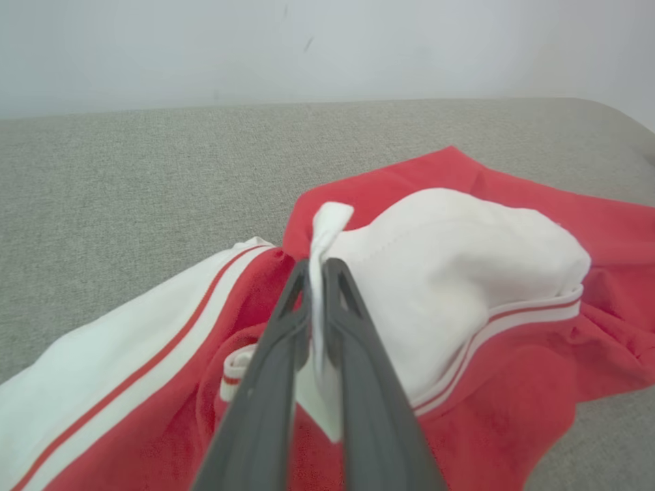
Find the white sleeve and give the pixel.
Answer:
[458, 259]

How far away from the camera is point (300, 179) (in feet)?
0.77

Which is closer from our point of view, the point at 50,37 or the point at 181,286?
the point at 181,286

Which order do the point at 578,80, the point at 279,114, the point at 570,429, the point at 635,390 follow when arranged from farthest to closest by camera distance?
the point at 578,80, the point at 279,114, the point at 635,390, the point at 570,429

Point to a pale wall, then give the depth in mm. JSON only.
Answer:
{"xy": [286, 48], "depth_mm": 428}

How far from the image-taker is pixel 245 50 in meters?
0.41

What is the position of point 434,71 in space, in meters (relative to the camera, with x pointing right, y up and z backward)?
(0.170, 0.276, -0.533)

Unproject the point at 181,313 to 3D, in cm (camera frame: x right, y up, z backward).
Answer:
(-6.2, -2.9, -13.5)

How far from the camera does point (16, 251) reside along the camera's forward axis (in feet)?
0.52

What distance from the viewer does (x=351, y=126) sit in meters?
0.31

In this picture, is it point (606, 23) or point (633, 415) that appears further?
point (606, 23)

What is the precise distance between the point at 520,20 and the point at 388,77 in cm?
23.0

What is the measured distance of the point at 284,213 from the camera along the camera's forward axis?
8.26 inches

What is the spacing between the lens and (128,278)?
16.0cm

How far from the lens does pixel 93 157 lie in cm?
22.0

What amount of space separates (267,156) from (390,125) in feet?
0.44

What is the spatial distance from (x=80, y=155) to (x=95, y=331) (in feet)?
0.50

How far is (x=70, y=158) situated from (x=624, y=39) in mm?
919

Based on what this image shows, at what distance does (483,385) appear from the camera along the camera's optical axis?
0.15 m
